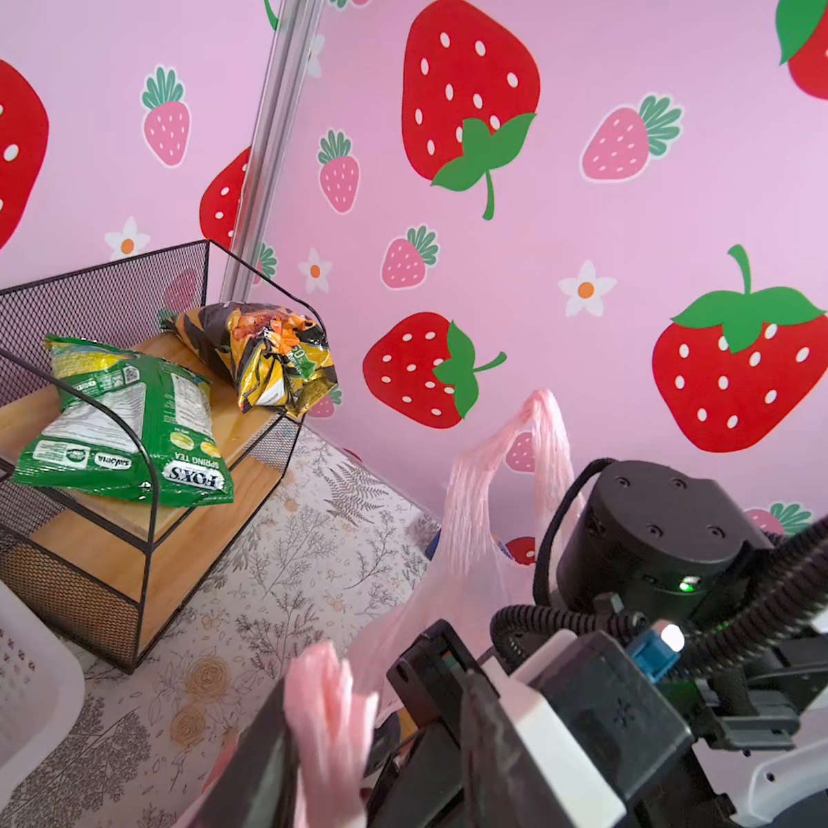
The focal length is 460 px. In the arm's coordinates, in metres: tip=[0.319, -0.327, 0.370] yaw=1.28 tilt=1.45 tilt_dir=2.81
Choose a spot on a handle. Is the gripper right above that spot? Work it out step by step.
Handle: pixel (328, 702)
Going straight down, the gripper lands at: (358, 733)
Offset right in the picture ≈ -0.008 m
Offset up in the picture ≈ 0.003 m
Picture right, in the arm's axes = (cos(yaw), sin(yaw)) = (cos(1.28), sin(1.28)) = (0.287, 0.958)
Picture up, in the arm's axes = (-sin(yaw), cos(yaw)) = (-0.958, 0.287)
Move = offset right × picture right + offset up × picture up = -0.008 × (0.287, 0.958) + 0.003 × (-0.958, 0.287) = (-0.005, -0.007) m
Goal = tip + move = (0.319, -0.327) + (-0.005, -0.007) = (0.314, -0.334) m
Distance to move = √((-0.005)² + (-0.007)²) = 0.009 m
Lined up (within 0.02 m)? 0.009 < 0.02, so yes
